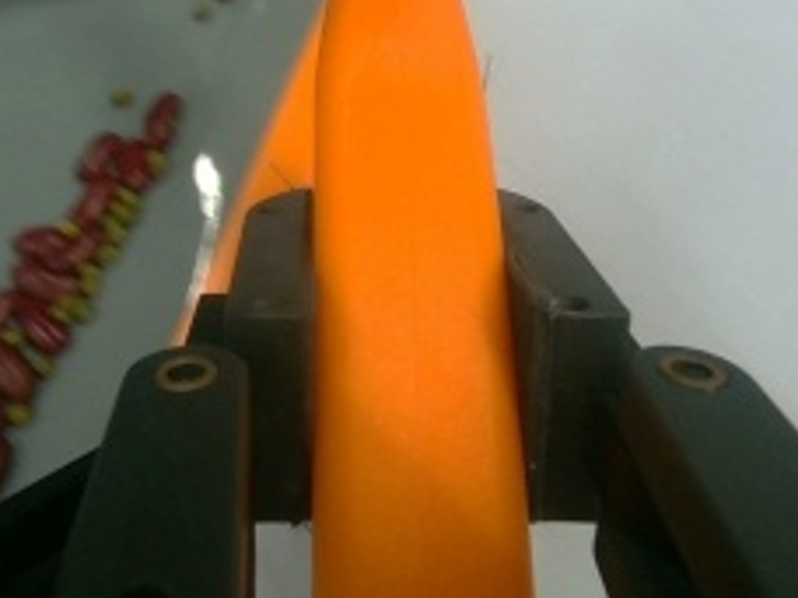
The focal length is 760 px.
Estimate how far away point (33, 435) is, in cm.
17.1
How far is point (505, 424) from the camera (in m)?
0.079
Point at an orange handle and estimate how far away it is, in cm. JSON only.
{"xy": [421, 487], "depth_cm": 7.5}
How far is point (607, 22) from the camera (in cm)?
22.4
